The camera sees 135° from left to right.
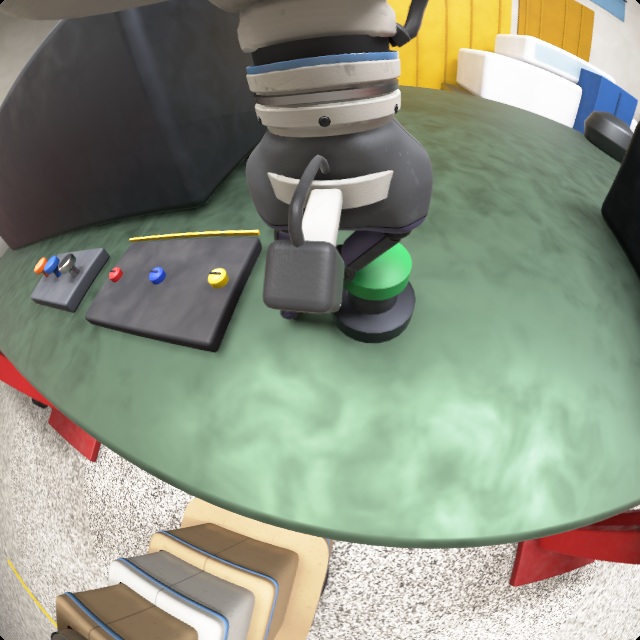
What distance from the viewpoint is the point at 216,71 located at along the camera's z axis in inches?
11.21

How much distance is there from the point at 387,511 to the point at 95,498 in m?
1.60

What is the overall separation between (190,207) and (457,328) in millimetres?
410

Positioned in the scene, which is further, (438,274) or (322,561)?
(322,561)

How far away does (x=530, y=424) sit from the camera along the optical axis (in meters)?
0.17

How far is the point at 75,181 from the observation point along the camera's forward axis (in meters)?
0.32

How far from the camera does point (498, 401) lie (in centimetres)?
18.2

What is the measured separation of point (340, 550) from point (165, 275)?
1.03m

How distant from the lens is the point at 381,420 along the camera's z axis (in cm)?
19.0

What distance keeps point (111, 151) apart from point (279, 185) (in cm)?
40.8

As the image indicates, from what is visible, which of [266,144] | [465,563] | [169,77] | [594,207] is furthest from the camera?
[465,563]

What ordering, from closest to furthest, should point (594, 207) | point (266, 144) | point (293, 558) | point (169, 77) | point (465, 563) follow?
1. point (266, 144)
2. point (169, 77)
3. point (594, 207)
4. point (293, 558)
5. point (465, 563)

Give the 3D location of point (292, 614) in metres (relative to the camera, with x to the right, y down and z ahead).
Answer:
(-0.084, 0.901, 0.471)

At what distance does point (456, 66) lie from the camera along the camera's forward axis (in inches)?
75.86

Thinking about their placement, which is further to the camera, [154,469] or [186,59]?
[186,59]

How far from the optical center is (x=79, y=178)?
12.46 inches

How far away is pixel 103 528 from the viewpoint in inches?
29.63

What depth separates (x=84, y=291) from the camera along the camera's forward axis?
31.6 cm

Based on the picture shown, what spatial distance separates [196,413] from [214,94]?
45.6cm

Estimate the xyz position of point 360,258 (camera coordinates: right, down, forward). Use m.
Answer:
(0.024, -0.036, 0.154)

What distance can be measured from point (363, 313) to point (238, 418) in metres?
0.13

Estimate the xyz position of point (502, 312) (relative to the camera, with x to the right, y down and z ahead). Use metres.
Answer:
(0.179, -0.007, 0.224)
